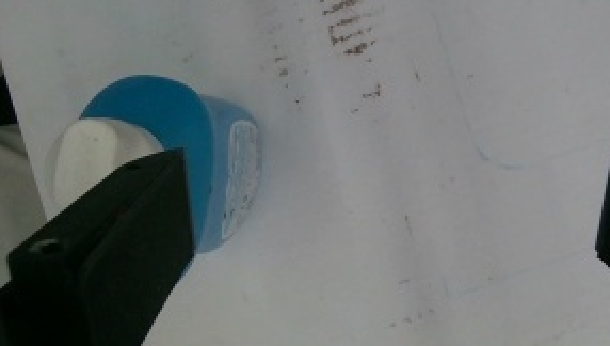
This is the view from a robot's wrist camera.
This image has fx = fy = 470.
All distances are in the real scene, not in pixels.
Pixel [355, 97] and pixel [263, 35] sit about 7.8 centimetres from each other.
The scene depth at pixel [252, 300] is 33.5 centimetres.
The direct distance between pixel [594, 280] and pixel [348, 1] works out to 27.3 centimetres.
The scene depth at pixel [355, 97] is 32.8 centimetres.
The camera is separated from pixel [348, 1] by 32.6 centimetres.
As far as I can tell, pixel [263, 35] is 32.8 centimetres from the camera.
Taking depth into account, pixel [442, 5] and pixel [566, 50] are 9.9 centimetres apart.
